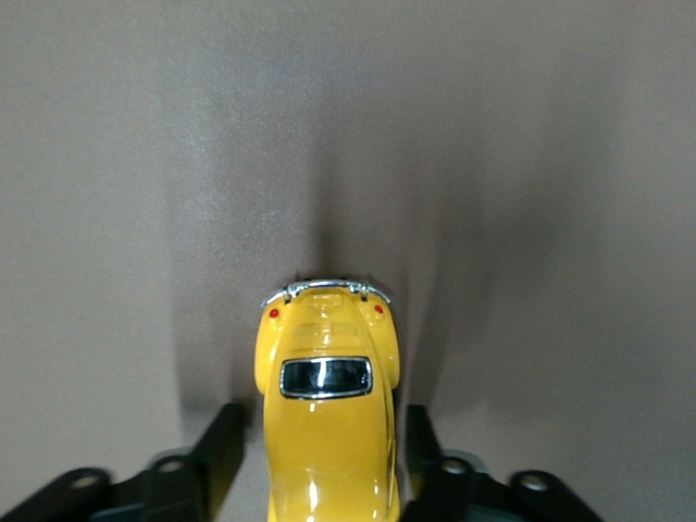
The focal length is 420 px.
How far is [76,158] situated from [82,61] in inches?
1.12

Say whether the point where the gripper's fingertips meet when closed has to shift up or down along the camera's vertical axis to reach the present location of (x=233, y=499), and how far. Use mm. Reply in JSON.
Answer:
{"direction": "down", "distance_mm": 27}

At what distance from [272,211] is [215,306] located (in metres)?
0.04

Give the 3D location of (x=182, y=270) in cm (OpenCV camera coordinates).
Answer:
(-5.6, 0.1, 13.9)

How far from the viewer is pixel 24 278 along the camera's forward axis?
0.14 meters

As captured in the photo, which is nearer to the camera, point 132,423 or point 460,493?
point 460,493

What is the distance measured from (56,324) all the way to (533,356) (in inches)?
6.53

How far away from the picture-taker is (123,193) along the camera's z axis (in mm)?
133

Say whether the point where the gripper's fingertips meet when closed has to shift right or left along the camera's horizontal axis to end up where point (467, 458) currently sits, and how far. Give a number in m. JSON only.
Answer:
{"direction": "right", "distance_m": 0.054}

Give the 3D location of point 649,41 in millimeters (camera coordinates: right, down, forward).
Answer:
(92, -69, 129)

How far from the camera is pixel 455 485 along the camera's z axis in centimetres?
10.5

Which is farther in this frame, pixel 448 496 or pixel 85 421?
pixel 85 421

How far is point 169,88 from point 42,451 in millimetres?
136

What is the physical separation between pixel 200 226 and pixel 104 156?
3.6 centimetres

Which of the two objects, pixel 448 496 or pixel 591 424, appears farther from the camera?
pixel 591 424

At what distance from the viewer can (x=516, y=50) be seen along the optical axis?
128mm

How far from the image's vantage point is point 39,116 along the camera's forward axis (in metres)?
0.13

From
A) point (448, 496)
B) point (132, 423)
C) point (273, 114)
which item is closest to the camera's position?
point (448, 496)

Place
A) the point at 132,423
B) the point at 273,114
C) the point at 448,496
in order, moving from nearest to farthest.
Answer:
the point at 448,496
the point at 273,114
the point at 132,423

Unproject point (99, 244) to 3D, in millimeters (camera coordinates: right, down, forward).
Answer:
(-82, -7, 136)

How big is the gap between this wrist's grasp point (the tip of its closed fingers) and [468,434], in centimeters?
5.4

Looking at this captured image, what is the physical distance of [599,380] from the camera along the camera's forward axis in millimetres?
153

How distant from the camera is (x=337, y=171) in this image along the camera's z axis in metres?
0.13

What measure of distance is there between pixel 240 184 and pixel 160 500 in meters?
0.09

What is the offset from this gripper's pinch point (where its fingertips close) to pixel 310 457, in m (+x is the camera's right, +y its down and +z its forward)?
(-0.001, -0.010, -0.050)

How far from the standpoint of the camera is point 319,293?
12.9 centimetres

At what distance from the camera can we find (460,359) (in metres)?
0.15
